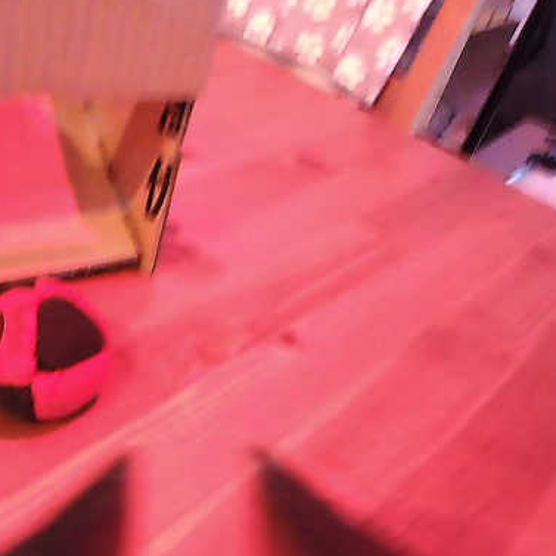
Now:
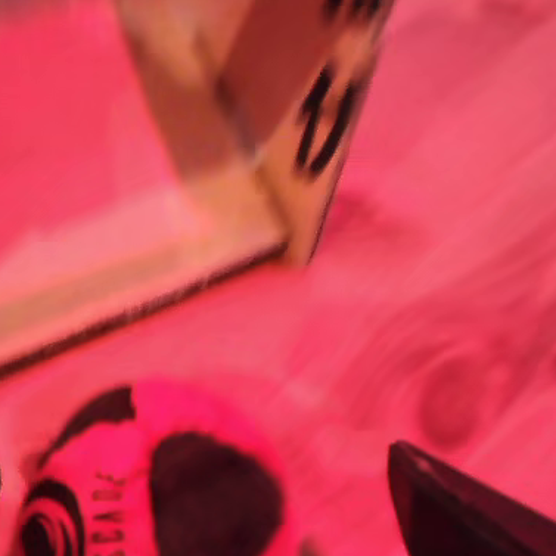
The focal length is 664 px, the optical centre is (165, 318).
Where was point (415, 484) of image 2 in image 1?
on the gripper
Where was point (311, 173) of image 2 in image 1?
[152, 215]
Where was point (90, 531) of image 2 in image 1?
[6, 325]
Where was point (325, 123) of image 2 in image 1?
[158, 188]
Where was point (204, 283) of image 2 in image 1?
[87, 271]
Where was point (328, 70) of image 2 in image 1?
[159, 159]
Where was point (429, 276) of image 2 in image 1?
[221, 289]
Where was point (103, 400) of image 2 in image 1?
[22, 285]
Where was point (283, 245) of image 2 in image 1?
[138, 259]
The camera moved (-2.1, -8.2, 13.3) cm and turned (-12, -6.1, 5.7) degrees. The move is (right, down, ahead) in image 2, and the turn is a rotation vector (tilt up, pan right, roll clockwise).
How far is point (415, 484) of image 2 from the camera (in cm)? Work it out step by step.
Same point in image 1: it moves with the camera, so can't triangulate
Depth by eye ~ 11.3 cm
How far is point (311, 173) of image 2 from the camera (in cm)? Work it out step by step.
Same point in image 1: (152, 215)
Lens distortion: small
Without the rotation = (152, 215) rotated by (12, 6.1, -5.7) degrees = (206, 63)
Shift in y = 63 - 173 = -110 px
Pixels from centre = 63 - 318 = -255 px
Depth = (focal length * move down - pixels from centre * move ahead) / shift = (664 * (-8.2) - (-255) * 13.3) / (-110) = (-5444.8 - (-3391.5)) / (-110) = -2053.3 / (-110) = 18.7 cm
